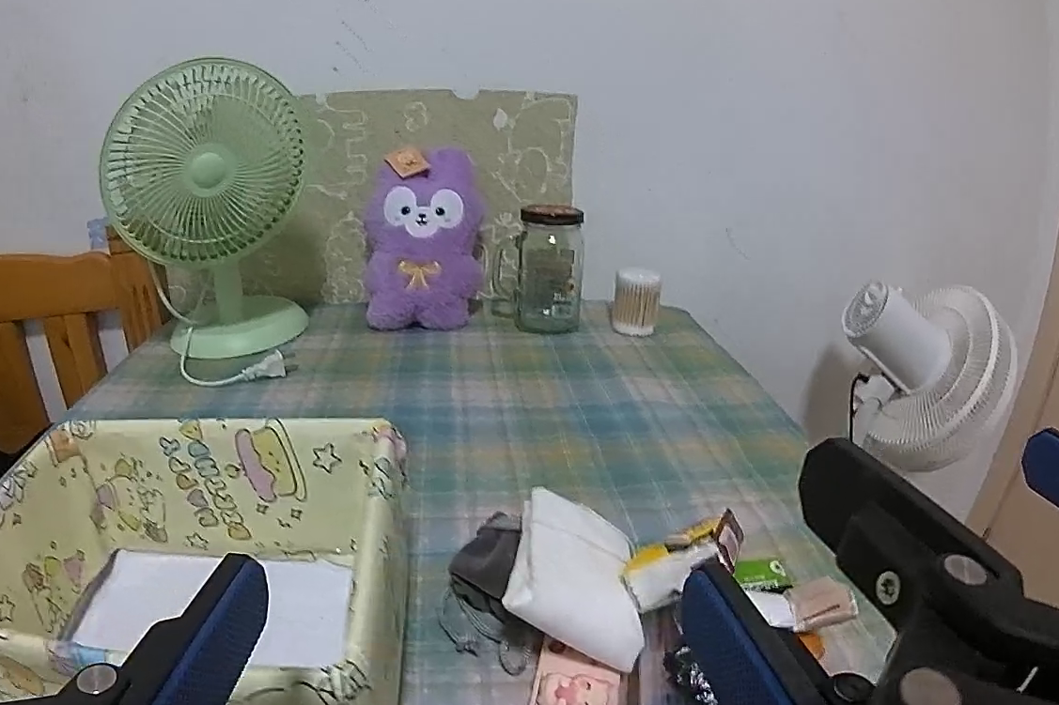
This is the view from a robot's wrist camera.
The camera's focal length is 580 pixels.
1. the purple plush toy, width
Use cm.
13.5 centimeters
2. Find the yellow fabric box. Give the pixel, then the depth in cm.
(314, 592), 28.7 centimeters
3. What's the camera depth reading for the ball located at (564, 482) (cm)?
not in view
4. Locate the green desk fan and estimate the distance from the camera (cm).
(207, 199), 48.4 centimeters
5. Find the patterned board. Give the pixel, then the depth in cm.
(531, 142), 67.2 centimeters
